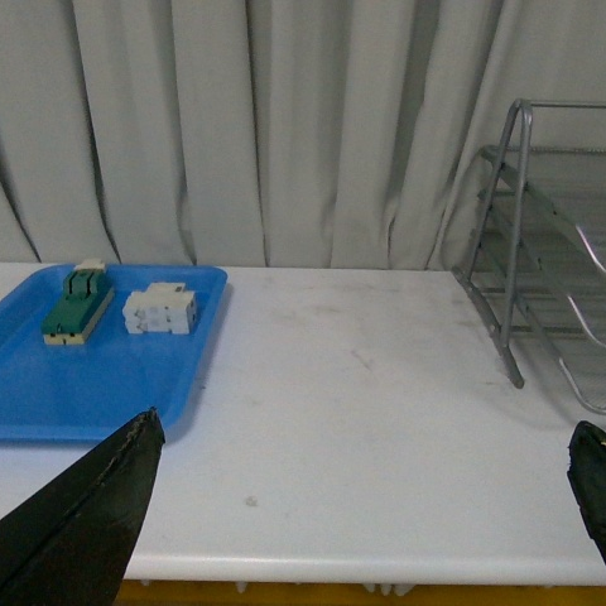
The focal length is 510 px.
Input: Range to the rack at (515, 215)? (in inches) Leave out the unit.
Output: 20.6
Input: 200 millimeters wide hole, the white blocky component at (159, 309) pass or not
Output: Yes.
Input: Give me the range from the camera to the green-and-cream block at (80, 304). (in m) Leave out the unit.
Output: 0.592
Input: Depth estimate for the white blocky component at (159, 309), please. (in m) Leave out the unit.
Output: 0.583
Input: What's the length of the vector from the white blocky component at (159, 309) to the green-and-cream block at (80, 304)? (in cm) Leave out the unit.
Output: 9.8
